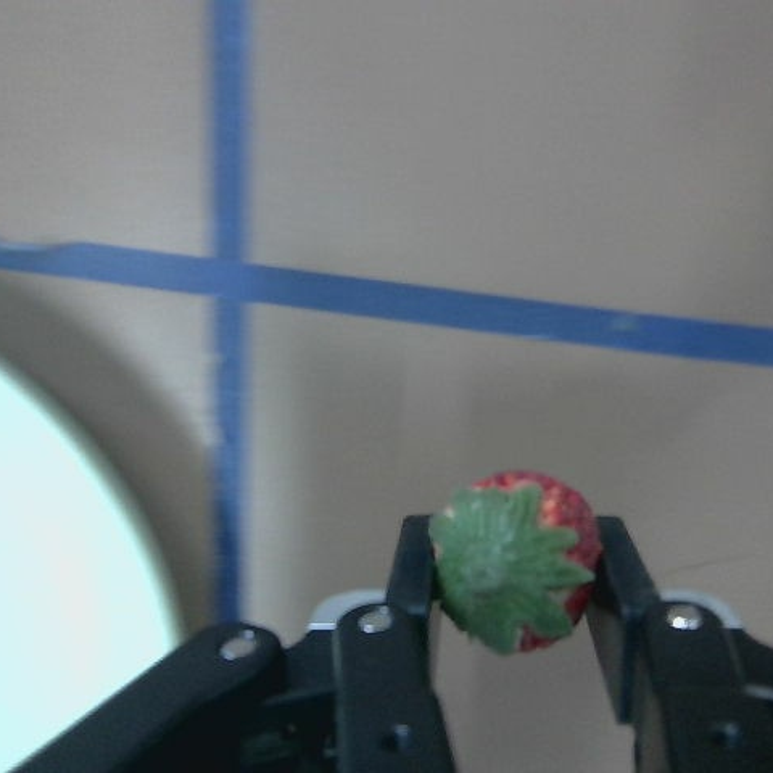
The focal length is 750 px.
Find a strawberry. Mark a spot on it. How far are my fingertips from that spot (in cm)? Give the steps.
Where the fingertips would meet: at (513, 566), depth ≈ 15.9 cm
Strawberry: at (516, 538), depth ≈ 13.5 cm
Ahead = object depth − fingertip depth = 13.5 − 15.9 = -2.4 cm
Right of the fingertips ≈ -0.1 cm
Down from the fingertips ≈ -1.1 cm
Distance = √(ahead² + right² + down²) = √((-2.4)² + (-0.1)² + (-1.1)²) = 2.6 cm
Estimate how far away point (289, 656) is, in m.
0.11
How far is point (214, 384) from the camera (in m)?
0.20
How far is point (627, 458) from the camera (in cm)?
19.7
